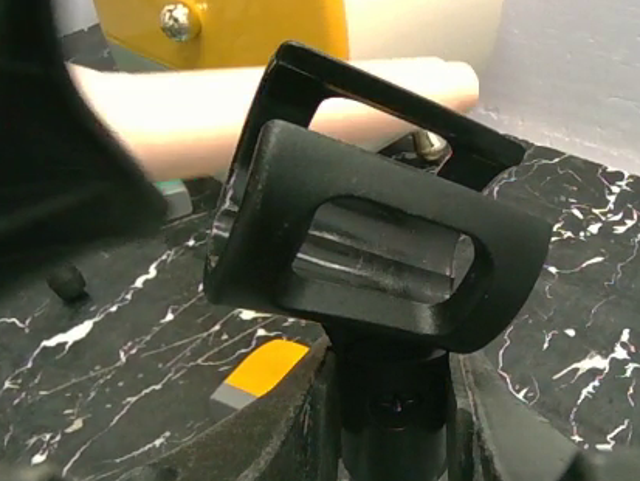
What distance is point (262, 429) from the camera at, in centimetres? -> 9.4 cm
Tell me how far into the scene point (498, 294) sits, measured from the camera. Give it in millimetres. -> 104 mm
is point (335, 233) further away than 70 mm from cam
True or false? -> true
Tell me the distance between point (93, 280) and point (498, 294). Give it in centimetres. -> 38.3 cm
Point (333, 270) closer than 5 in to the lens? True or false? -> true
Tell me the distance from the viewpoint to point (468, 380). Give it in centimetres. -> 11.1 cm
